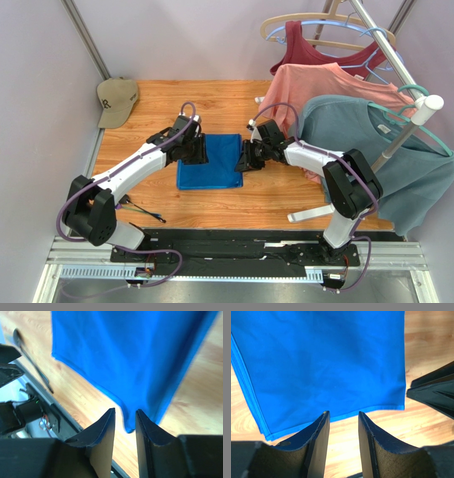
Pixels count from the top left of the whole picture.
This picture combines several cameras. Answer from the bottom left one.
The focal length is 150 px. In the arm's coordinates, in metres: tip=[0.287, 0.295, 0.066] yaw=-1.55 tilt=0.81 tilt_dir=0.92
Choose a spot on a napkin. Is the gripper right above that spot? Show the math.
Napkin: at (129, 424)
Spot straight below the gripper: (148, 396)
Offset right in the picture ≈ -0.036 m
Offset up in the picture ≈ -0.060 m
Picture right, in the arm's axes = (cos(yaw), sin(yaw)) = (cos(-1.55), sin(-1.55)) = (0.021, -1.000)
Picture up, in the arm's axes = (-sin(yaw), cos(yaw)) = (1.000, 0.021)
Move = offset right × picture right + offset up × picture up = -0.036 × (0.021, -1.000) + (-0.060) × (1.000, 0.021) = (-0.061, 0.035) m
Target = tip + move = (0.287, 0.295) + (-0.061, 0.035) = (0.226, 0.330) m
Length of the move = √((-0.061)² + 0.035²) = 0.070 m
Lined up (within 0.02 m)? 0.070 ≥ 0.02, so no
